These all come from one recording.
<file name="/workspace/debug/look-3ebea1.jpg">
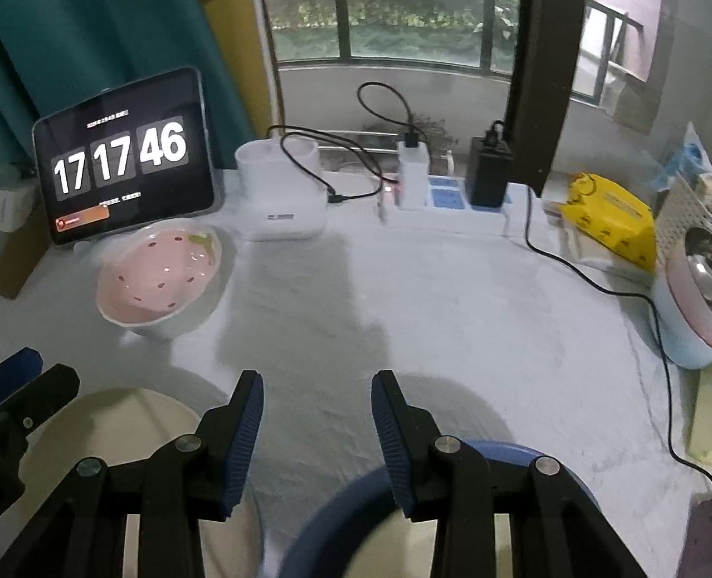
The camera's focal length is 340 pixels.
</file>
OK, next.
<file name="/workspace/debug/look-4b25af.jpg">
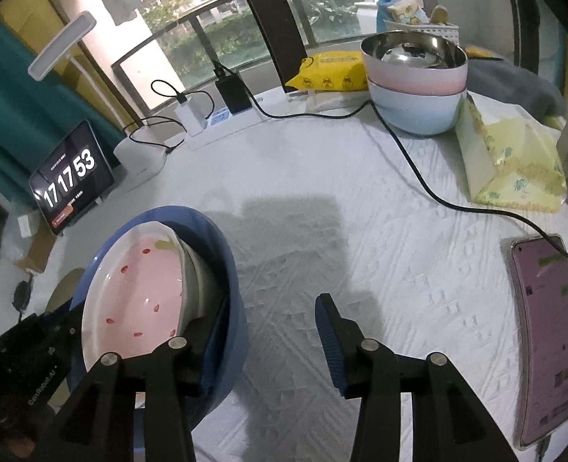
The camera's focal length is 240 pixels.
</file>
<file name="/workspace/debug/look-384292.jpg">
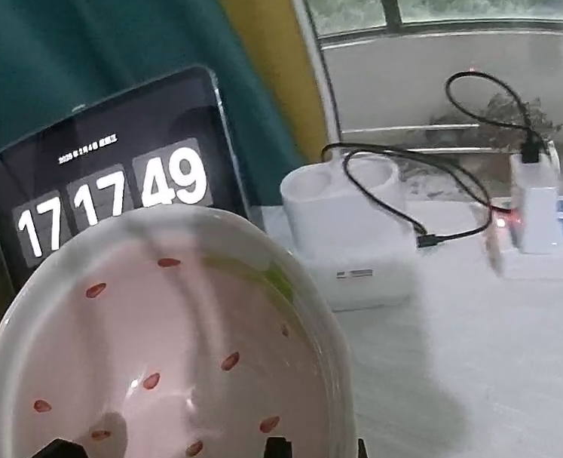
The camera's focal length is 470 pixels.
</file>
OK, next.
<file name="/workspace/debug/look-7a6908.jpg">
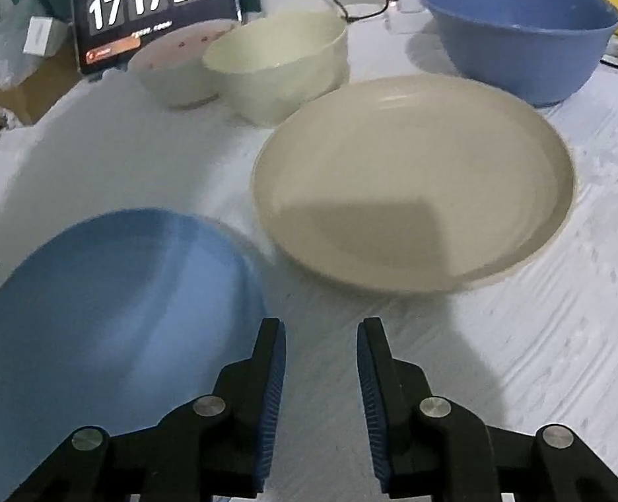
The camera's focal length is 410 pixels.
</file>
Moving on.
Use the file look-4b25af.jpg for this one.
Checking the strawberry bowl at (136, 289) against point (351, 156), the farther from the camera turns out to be point (351, 156).
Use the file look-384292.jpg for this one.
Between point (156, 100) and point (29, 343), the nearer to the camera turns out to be point (29, 343).
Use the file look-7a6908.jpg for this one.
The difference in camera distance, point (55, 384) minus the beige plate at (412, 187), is -5.6 centimeters.
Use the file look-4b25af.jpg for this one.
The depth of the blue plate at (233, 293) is 10.0 centimeters.
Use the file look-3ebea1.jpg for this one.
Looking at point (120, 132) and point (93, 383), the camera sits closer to point (93, 383).
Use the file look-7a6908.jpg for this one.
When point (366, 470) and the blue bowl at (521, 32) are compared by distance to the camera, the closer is point (366, 470).
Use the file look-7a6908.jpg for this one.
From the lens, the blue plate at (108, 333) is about 20.6 centimeters away.
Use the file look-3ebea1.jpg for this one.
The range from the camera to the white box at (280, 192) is 34.8 centimeters.
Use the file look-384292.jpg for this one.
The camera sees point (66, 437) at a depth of 13.6 centimeters.
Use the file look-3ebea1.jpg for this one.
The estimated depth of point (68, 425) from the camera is 17.3 centimeters.
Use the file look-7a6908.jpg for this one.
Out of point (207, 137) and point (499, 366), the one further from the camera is point (207, 137).
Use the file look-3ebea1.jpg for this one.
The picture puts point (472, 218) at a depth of 33.9 centimeters.
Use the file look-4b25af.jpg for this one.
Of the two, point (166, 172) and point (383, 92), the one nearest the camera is point (383, 92).
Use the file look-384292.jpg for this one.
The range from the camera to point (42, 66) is 37.2 centimeters.
